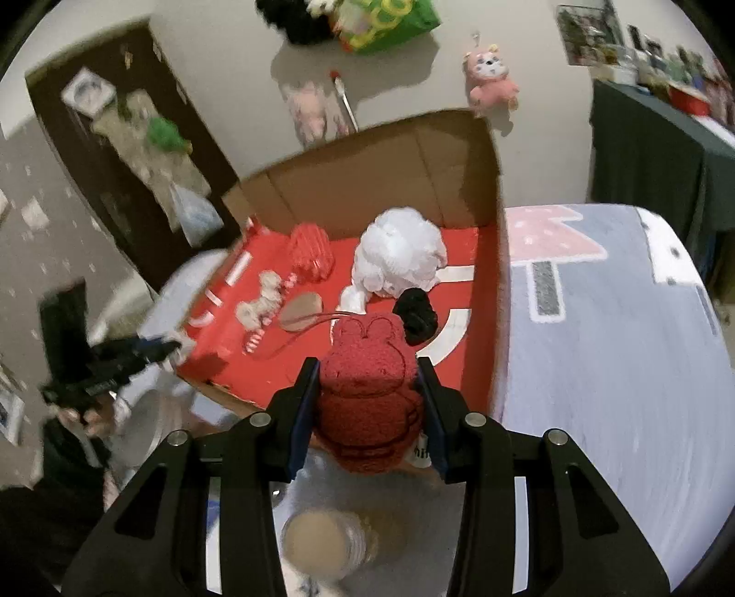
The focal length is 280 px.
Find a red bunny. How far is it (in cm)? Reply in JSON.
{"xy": [368, 409], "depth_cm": 9.0}
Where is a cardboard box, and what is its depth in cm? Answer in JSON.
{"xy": [435, 162], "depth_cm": 26.2}
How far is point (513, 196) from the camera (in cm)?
109.8
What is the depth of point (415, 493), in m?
0.153
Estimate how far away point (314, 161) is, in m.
0.312
